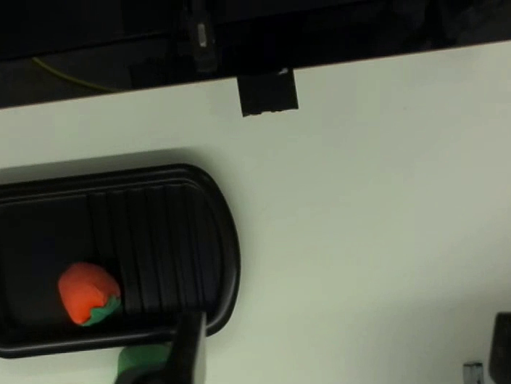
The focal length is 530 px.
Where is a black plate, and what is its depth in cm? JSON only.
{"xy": [142, 222], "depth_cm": 47.7}
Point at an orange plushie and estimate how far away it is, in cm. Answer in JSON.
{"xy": [90, 291], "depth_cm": 44.9}
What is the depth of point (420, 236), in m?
0.480
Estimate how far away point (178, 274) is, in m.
0.485
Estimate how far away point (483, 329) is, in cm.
49.1
